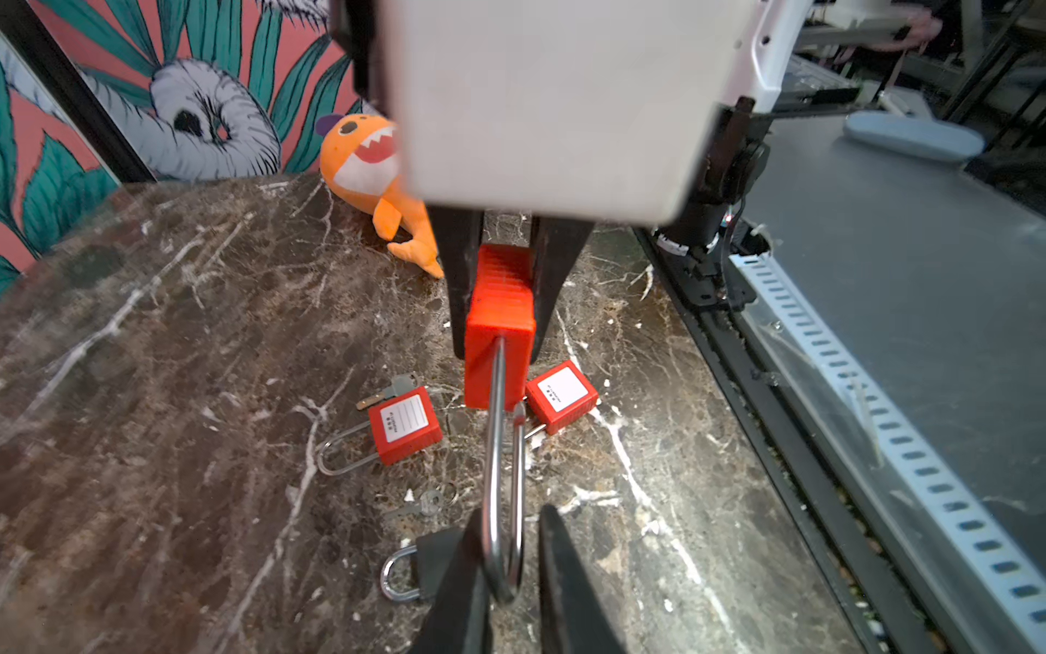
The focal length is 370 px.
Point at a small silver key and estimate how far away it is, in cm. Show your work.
Pixel: (405, 382)
Endpoints: (357, 402), (417, 377)
Size in pixels = √((417 - 357)² + (402 - 377)²) = 65 px
Physical size ≈ 5.2 cm
Depth = focal length · physical size / size in pixels = 370 · 5.2 / 65 = 29.6 cm
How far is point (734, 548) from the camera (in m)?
0.234
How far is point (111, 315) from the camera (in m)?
0.370
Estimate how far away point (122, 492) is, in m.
0.261
